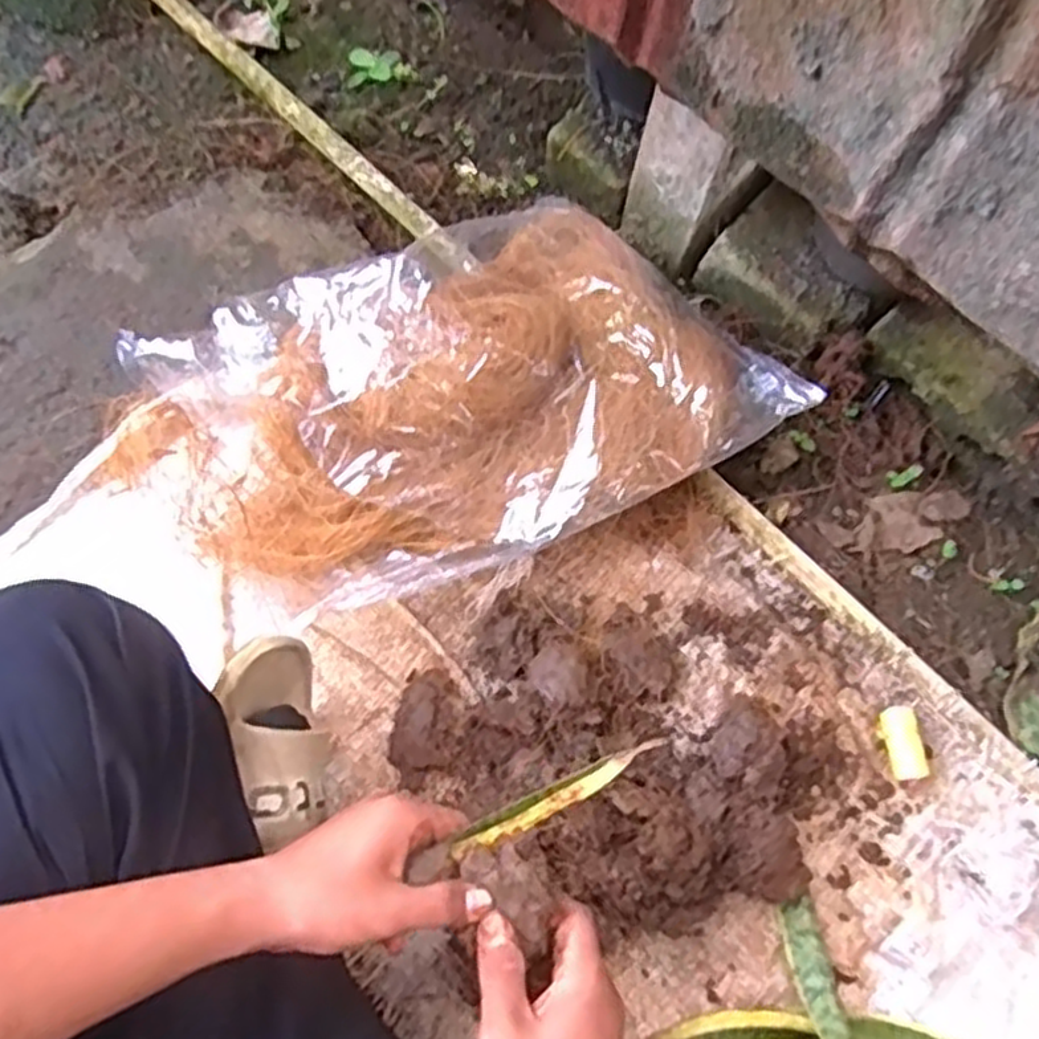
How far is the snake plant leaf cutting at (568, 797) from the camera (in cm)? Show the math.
Edges: (449, 852), (666, 743)
Real size ≈ 13.6 cm
Size in pixels = √((666 − 449)² + (852 − 743)²) = 243 px
Focal length ≈ 900 px
Depth = focal length × real size ÷ size in pixels = 900 × 13.6 ÷ 243 = 50.4 cm
